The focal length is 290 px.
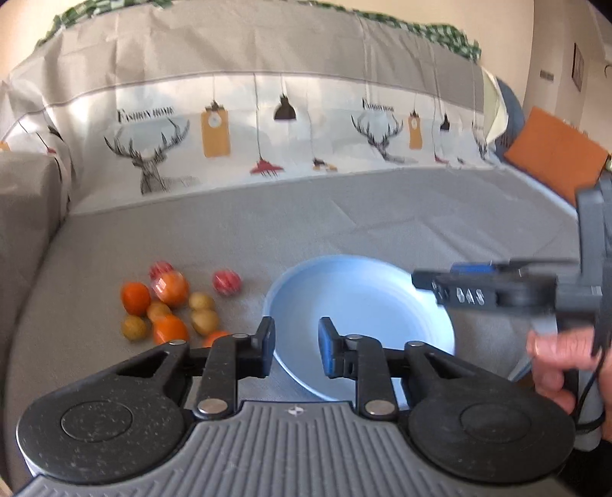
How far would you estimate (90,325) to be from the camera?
250 mm

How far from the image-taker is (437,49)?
0.732m

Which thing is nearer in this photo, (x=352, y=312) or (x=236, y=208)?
(x=352, y=312)

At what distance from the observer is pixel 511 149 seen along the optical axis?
3.533 feet

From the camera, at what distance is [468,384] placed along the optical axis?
6.3 cm

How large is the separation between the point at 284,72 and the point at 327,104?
0.140m

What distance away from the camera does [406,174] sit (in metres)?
0.684

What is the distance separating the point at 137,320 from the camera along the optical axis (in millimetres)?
251

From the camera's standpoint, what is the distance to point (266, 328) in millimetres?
123

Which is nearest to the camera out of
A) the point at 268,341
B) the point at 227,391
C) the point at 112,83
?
the point at 227,391

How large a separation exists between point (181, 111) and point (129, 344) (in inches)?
19.43

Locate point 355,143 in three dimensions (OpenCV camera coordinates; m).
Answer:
(0.157, -0.307, 0.728)

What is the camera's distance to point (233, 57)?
514 mm

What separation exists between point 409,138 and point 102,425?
93.7cm

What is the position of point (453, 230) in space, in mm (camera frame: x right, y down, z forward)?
(294, -47, 485)

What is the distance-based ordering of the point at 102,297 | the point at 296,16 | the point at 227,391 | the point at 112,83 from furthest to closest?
the point at 296,16 → the point at 112,83 → the point at 102,297 → the point at 227,391

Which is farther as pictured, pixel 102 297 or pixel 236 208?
pixel 236 208

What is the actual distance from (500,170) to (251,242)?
1057mm

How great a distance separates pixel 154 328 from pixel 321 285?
0.632 ft

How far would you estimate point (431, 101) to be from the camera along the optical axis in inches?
30.68

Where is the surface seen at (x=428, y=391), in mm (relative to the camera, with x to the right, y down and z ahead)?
(35, 36, 64)

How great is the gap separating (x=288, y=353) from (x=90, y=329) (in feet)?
0.725

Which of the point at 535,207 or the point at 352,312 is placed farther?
the point at 535,207
